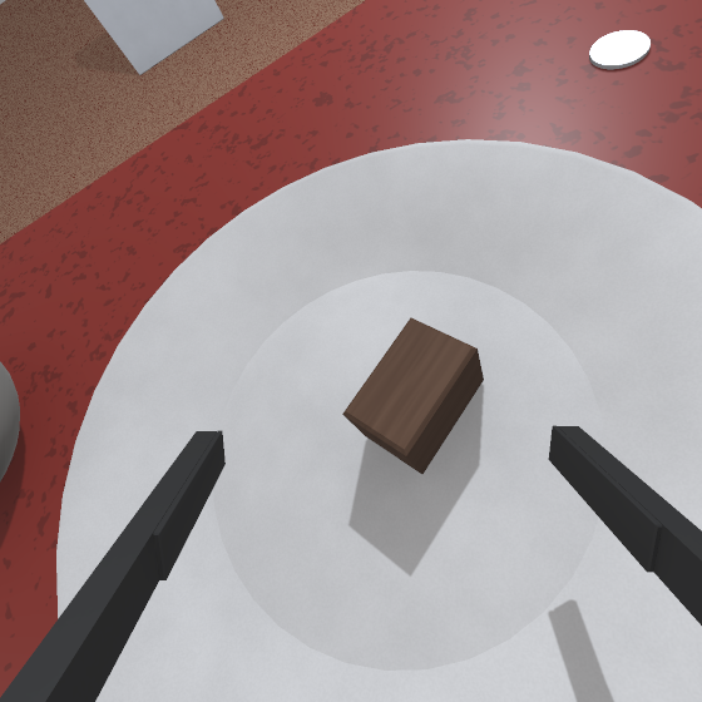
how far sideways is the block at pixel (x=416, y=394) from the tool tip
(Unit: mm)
Right by 11 millimeters
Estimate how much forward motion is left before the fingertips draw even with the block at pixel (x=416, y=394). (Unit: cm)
2.6 centimeters
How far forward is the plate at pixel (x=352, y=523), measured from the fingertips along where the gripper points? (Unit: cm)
3.0 centimeters
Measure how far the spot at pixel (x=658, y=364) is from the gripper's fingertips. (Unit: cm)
9.3 centimeters
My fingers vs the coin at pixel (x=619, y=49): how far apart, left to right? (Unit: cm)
Right by 12.1 centimeters
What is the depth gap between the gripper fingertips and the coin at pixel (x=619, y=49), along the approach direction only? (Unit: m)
0.141 meters
